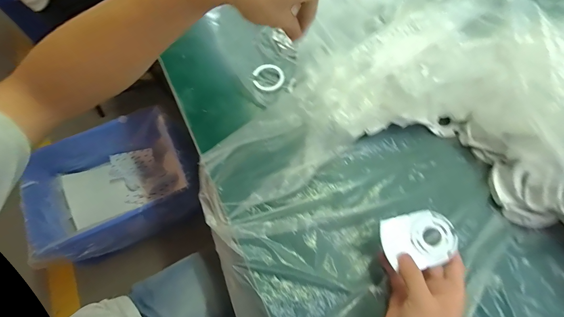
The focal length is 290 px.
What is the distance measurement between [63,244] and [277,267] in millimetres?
937

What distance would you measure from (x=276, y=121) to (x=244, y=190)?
4.15 inches

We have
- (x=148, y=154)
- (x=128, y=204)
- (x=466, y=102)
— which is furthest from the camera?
(x=148, y=154)

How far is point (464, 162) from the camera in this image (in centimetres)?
42.5

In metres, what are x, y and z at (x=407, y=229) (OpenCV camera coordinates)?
(0.143, 0.080, 0.334)

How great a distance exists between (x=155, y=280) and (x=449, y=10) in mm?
621

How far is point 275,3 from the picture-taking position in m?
0.27

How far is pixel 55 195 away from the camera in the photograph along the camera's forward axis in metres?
1.13

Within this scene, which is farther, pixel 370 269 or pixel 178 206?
pixel 178 206

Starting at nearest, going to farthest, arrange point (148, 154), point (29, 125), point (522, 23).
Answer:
point (29, 125) → point (522, 23) → point (148, 154)

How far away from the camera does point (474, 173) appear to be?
41.7cm

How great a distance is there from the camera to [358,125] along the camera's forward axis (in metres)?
0.41

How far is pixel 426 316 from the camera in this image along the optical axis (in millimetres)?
272

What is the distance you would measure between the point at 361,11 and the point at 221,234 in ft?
1.49

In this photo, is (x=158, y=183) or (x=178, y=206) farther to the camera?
(x=158, y=183)

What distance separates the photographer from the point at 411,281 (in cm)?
29.9

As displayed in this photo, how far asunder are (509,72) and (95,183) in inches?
54.49

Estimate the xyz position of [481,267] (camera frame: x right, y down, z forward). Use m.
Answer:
(0.239, 0.130, 0.351)

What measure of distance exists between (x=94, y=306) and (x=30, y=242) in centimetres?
66.9

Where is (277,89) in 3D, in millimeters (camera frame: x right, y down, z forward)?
(-7, -115, 487)

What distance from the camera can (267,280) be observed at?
1.161ft

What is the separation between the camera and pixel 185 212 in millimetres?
1145

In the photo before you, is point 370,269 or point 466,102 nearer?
point 370,269
